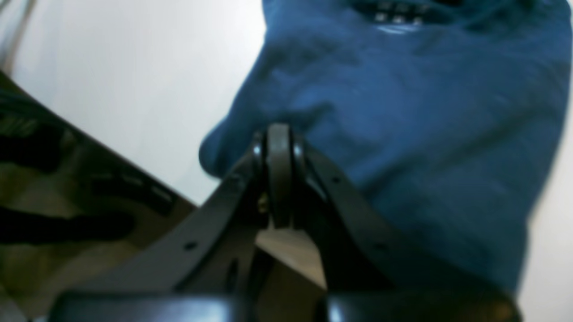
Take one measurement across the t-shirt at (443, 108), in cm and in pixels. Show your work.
Real size ≈ 22.5 cm
Edge pixels: (265, 39), (553, 152)
Apparent size = sqrt((553 - 265)^2 + (152 - 39)^2) = 309 px
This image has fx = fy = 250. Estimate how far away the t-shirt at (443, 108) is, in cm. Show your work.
Depth = focal length * real size / apparent size = 250 * 22.5 / 309 = 18.2 cm
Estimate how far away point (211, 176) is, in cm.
19.7
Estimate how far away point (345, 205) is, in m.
0.072
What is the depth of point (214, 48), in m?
0.217
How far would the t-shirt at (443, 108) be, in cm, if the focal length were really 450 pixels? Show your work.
Depth = focal length * real size / apparent size = 450 * 22.5 / 309 = 32.8 cm
